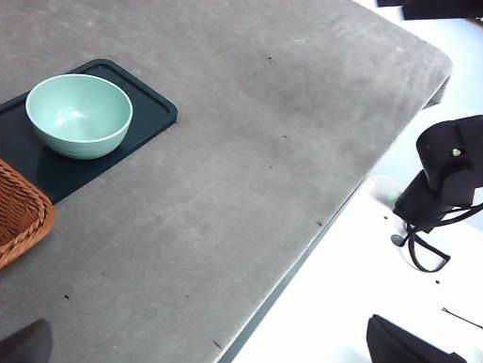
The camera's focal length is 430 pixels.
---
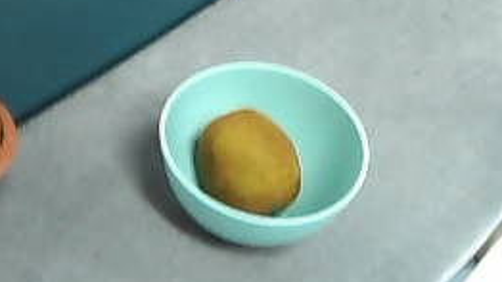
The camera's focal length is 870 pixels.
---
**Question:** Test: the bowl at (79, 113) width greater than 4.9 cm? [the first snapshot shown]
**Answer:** Yes.

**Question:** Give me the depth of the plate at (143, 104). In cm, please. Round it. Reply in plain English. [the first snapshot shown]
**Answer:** Looks like 62 cm.

